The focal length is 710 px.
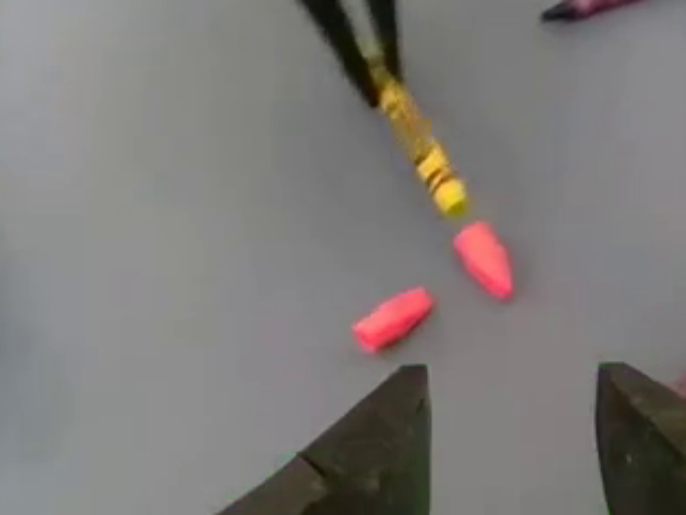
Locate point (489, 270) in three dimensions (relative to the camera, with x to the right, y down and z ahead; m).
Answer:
(0.045, 0.004, 0.214)

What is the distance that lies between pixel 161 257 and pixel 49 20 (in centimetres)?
14.9

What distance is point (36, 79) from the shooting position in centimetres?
33.2

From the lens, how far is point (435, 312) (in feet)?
0.73

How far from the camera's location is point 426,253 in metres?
0.23

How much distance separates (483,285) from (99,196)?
15.7 centimetres

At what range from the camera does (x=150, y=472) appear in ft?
0.76

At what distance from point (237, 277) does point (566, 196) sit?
0.12 meters

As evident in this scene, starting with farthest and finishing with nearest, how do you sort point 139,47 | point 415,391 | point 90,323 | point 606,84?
point 139,47, point 90,323, point 606,84, point 415,391

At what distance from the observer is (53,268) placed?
0.926ft

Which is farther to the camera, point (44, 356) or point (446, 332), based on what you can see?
point (44, 356)

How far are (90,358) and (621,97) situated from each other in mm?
203

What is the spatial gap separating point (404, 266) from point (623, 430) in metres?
0.15

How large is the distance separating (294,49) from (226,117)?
0.04 meters

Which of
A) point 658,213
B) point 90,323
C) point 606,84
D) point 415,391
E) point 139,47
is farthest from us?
point 139,47

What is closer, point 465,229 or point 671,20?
point 465,229

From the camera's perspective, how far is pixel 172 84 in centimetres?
30.5

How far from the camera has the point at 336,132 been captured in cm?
26.7

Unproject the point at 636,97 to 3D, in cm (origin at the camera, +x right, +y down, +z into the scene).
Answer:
(10.0, -5.5, 23.3)

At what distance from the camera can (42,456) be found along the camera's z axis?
0.25 meters

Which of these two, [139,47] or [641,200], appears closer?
[641,200]

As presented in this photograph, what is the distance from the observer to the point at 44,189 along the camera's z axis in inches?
11.85

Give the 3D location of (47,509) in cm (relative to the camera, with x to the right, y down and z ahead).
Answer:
(-9.3, 8.1, 23.9)
